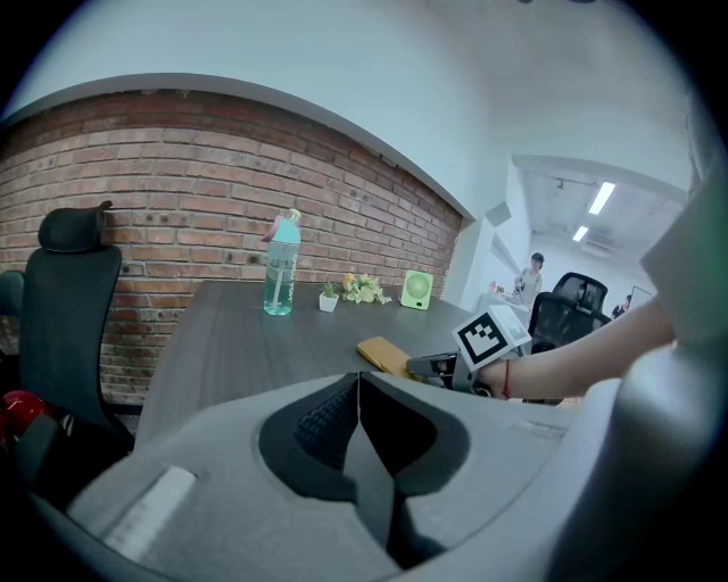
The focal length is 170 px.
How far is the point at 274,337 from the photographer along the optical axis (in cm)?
34.3

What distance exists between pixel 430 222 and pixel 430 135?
56.1 centimetres

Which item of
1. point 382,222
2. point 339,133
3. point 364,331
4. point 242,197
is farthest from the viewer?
point 382,222

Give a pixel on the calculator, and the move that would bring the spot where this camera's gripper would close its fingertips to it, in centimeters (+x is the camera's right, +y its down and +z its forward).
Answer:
(383, 355), offset (4.1, 8.8, 23.5)

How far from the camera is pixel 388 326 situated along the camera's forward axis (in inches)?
20.32

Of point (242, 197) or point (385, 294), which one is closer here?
point (242, 197)

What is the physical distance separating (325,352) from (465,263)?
147.4 cm

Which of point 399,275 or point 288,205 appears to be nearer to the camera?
point 288,205

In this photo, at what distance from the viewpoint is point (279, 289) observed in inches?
16.25

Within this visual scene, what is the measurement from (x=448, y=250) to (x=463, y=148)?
81.4 cm

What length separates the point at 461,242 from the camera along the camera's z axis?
4.538 feet

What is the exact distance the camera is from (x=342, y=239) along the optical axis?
79.7 cm

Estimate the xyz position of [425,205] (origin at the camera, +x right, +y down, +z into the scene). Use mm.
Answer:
(439, -556, 1046)

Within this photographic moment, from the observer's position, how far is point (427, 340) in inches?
18.71

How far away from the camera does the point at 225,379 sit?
0.205 meters

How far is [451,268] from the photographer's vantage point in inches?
57.62

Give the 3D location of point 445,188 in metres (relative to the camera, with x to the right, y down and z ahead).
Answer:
(0.516, -0.608, 0.897)

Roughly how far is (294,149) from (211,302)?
62.1cm
